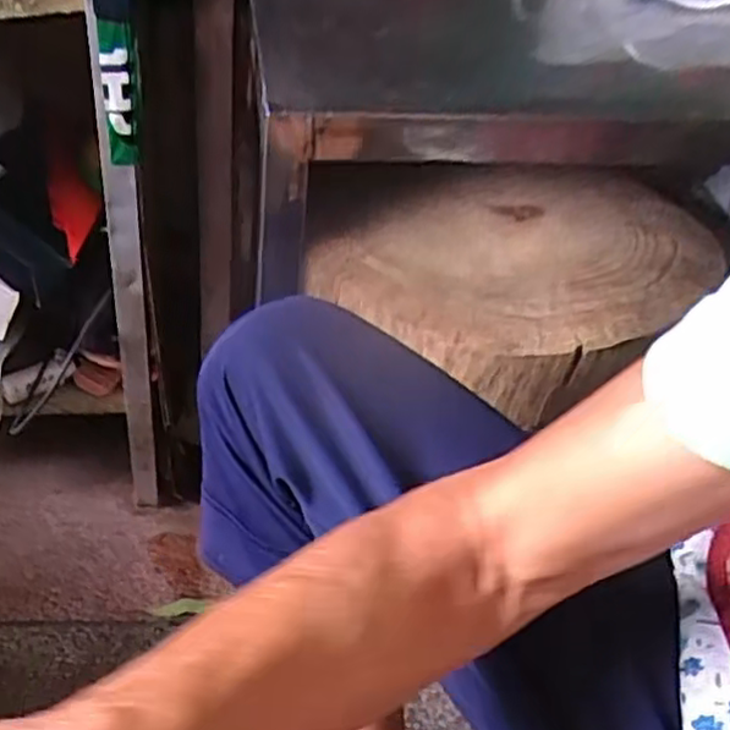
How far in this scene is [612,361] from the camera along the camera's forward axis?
0.715m

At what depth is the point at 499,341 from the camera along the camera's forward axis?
2.303ft

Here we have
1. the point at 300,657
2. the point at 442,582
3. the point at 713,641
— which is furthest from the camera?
the point at 713,641

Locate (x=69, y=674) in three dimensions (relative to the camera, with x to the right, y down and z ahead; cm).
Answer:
(-27.7, 29.1, 68.2)

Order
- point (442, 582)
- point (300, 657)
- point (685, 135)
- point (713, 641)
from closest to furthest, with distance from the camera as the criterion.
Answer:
1. point (300, 657)
2. point (442, 582)
3. point (713, 641)
4. point (685, 135)

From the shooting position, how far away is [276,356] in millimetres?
423

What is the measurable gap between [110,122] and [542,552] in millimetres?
491

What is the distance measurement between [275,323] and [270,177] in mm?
86

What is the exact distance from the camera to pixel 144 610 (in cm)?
74.7

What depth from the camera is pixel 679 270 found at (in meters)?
0.812

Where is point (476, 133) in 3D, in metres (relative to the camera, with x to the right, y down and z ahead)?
(0.050, -0.110, 0.457)

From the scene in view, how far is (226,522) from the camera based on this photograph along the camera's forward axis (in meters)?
0.462

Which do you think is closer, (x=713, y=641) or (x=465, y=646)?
(x=465, y=646)

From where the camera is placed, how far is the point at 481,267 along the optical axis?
2.574 feet

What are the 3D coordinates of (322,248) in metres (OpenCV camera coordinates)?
(-0.045, -0.100, 0.779)

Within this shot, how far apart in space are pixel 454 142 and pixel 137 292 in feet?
1.186

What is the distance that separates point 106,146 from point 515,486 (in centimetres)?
47.5

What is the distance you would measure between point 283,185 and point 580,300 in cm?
36.7

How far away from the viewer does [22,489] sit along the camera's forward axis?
874mm

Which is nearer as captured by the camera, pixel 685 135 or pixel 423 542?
pixel 423 542

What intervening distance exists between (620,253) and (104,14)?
499mm

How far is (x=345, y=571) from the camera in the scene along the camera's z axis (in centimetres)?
26.7
